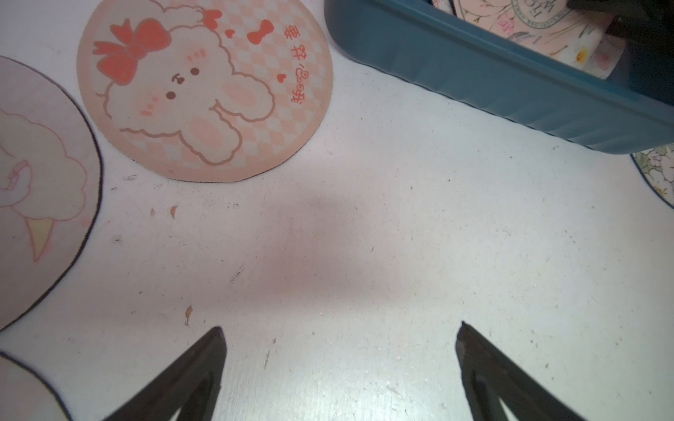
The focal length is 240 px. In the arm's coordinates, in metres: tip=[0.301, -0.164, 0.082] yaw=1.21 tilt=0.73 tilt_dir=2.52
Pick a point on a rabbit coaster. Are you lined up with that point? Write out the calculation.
Rabbit coaster: pixel (203, 87)
Spot straight below the gripper: (315, 310)
Offset right in the picture ~ -0.086 m
Offset up in the picture ~ 0.149 m
Picture right, in the arm's axes = (cos(yaw), sin(yaw)) = (cos(1.21), sin(1.21)) = (0.353, 0.936)
Picture up, in the arm's axes = (-sin(yaw), cos(yaw)) = (-0.936, 0.353)
Move = offset right * picture right + offset up * picture up = -0.086 * (0.353, 0.936) + 0.149 * (-0.936, 0.353) = (-0.170, -0.028) m
New position = tip + move = (0.301, -0.164) + (-0.170, -0.028) = (0.131, -0.192) m
Length of the move = sqrt((-0.170)**2 + (-0.028)**2) = 0.172 m
Lined up (within 0.02 m)? 0.172 >= 0.02, so no
